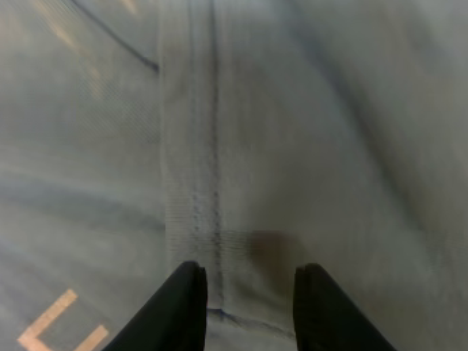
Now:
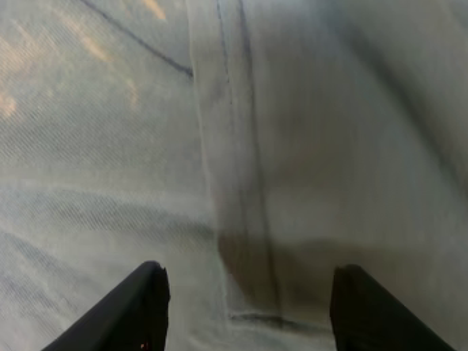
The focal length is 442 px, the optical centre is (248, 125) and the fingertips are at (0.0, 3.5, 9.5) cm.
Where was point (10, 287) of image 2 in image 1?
out of view
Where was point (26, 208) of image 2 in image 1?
out of view
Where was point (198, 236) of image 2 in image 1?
[148, 228]
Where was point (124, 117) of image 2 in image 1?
[85, 105]
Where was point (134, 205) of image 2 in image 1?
[86, 194]
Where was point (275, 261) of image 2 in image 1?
[221, 255]
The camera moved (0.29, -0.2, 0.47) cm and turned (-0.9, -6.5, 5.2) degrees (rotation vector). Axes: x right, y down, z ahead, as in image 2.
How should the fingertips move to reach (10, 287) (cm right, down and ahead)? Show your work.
In image 1: out of view, so can't triangulate
Depth by eye ~ 13.7 cm
Right of the camera = (x - centre x) * depth / focal length = (10 - 248) * 13.7 / 442 = -7.4 cm
Down from the camera = (y - centre y) * depth / focal length = (287 - 125) * 13.7 / 442 = 5.0 cm
Offset = (right, down, depth) - fingertips = (-7.4, 5.0, 13.7) - (0.0, 3.5, 9.5) = (-7.4, 1.5, 4.2) cm
Between the fingers? no
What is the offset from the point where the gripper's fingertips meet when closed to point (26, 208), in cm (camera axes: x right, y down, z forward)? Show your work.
In image 1: out of view, so can't triangulate
Depth by eye ~ 13.4 cm
Right of the camera = (x - centre x) * depth / focal length = (26 - 248) * 13.4 / 442 = -6.7 cm
Down from the camera = (y - centre y) * depth / focal length = (208 - 125) * 13.4 / 442 = 2.5 cm
Offset = (right, down, depth) - fingertips = (-6.7, 2.5, 13.4) - (0.0, 3.5, 9.5) = (-6.7, -1.0, 3.9) cm
Between the fingers? no
